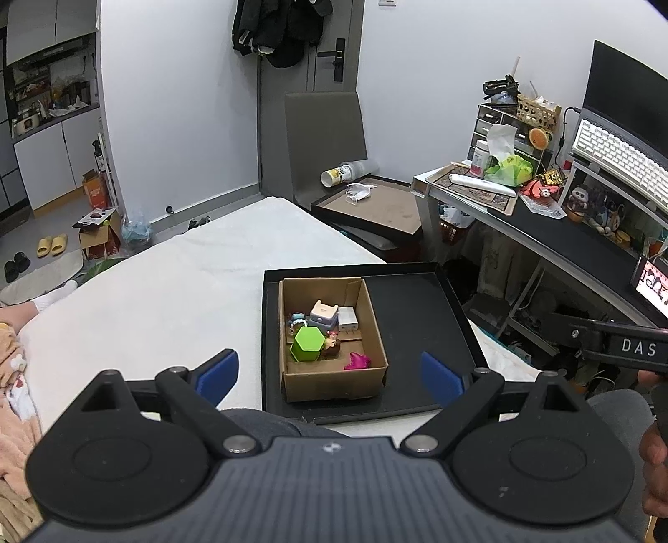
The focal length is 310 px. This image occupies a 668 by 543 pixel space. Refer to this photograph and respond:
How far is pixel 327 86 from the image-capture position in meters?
1.283

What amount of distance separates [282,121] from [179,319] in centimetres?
142.6

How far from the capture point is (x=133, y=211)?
1.511 meters

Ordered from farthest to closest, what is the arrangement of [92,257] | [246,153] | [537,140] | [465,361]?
[246,153] → [92,257] → [537,140] → [465,361]

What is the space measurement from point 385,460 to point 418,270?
2.375 feet

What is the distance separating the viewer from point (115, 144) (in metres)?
1.229

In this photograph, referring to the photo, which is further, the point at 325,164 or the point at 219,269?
the point at 325,164

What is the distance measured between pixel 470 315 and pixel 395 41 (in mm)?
1183

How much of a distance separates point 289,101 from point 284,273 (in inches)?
26.56

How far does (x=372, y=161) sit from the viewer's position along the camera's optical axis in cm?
128.6

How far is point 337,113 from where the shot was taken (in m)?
1.134

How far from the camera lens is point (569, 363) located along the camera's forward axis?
2.450ft

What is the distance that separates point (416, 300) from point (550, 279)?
1.878 ft

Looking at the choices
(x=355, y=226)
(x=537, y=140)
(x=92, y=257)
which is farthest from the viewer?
(x=92, y=257)

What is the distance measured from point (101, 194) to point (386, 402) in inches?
90.32

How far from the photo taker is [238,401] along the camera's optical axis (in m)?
0.482

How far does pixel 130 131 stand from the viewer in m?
1.250

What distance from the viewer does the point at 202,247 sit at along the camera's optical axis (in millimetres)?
798

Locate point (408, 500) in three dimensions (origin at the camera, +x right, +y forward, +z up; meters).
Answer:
(0.014, 0.043, -0.038)

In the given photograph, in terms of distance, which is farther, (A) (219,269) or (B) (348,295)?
(A) (219,269)

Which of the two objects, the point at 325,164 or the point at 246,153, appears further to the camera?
the point at 246,153

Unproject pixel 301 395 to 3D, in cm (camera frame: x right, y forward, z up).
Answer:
(-4.7, 46.7, -18.6)

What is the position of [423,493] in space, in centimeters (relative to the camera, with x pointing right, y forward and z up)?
(1.6, 4.4, -3.8)
